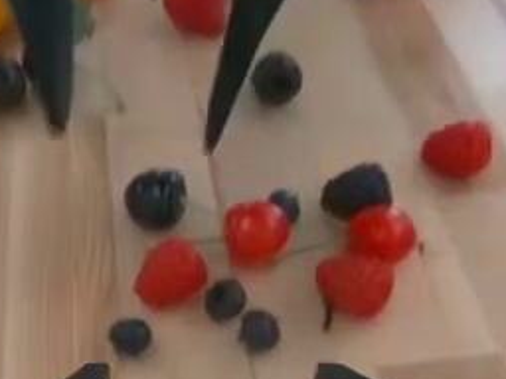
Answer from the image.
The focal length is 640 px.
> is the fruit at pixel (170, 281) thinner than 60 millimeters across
yes
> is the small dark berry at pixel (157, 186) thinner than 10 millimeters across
no
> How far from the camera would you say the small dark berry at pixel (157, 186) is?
It's about 248 millimeters away.
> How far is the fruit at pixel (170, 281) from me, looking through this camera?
Roughly 230 millimeters.
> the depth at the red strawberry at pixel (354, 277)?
It's roughly 225 millimeters from the lens.
